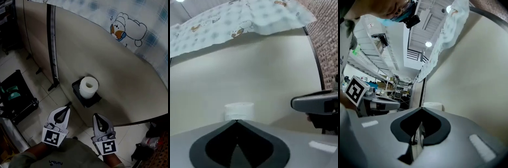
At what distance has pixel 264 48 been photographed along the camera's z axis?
0.34 meters

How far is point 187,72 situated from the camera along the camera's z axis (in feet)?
1.20

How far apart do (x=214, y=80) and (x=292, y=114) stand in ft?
1.12

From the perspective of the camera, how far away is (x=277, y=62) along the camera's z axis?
321 mm

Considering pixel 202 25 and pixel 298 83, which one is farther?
pixel 202 25

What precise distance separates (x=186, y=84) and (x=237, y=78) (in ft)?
1.01

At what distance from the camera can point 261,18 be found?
0.36 metres

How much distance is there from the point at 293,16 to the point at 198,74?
558 millimetres

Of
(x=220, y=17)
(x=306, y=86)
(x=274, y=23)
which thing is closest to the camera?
(x=306, y=86)

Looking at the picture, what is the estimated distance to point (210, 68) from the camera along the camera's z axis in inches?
13.80

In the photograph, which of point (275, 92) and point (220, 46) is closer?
point (275, 92)

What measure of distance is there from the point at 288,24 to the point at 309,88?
0.922 feet

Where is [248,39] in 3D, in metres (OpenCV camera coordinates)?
(-0.021, -0.207, 0.352)

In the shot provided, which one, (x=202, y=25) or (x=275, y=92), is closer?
(x=275, y=92)

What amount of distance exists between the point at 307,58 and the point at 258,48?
209 mm

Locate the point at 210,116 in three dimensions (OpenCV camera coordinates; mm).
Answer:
(-183, 146, 309)

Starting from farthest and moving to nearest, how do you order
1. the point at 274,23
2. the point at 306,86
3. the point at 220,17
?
the point at 220,17 > the point at 274,23 > the point at 306,86

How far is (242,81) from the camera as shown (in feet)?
1.06

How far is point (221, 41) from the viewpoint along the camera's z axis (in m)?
0.34

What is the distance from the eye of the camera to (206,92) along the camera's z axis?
1.088 ft

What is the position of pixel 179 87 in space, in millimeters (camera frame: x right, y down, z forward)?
(-432, 26, 356)

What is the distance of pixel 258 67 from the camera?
32.6 centimetres

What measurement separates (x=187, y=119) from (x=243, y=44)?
481 mm
